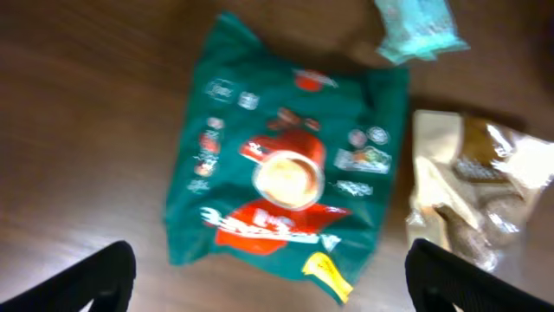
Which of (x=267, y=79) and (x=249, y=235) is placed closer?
(x=267, y=79)

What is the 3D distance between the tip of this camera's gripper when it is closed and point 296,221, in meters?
0.151

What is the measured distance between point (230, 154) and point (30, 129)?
245mm

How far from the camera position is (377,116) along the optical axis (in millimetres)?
244

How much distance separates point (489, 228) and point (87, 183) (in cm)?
42.4

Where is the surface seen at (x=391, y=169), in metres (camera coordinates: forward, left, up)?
(0.242, -0.097, -0.011)

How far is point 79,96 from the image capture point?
30.3 cm

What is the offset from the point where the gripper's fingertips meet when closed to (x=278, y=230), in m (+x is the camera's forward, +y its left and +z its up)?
(0.152, -0.001, -0.031)

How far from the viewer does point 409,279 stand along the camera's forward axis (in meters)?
0.096

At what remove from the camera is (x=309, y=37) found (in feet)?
0.969

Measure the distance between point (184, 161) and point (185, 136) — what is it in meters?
0.022

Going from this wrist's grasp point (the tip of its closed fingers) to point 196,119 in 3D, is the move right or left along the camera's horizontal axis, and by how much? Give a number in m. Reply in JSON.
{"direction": "left", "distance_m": 0.068}

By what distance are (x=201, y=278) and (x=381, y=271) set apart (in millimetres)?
209

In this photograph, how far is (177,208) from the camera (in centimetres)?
24.7

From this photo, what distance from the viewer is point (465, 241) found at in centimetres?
26.6

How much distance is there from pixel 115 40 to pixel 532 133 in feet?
1.519

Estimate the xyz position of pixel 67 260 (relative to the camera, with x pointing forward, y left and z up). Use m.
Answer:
(0.324, 0.246, -0.121)

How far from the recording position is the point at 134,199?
31.6 cm

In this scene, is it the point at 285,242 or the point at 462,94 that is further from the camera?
the point at 462,94

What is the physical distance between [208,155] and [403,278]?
10.43 inches

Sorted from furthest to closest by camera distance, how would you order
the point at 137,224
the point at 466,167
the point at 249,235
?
1. the point at 137,224
2. the point at 466,167
3. the point at 249,235

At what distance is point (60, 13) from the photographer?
0.293m

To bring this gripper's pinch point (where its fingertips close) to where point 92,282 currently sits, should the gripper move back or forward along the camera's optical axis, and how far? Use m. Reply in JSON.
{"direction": "back", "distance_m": 0.024}

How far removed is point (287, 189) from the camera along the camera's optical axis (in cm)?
24.4

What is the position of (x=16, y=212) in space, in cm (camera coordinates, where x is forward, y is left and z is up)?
(31.8, 29.9, -6.4)

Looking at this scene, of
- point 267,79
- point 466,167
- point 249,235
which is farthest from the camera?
point 466,167

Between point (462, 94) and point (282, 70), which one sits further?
point (462, 94)
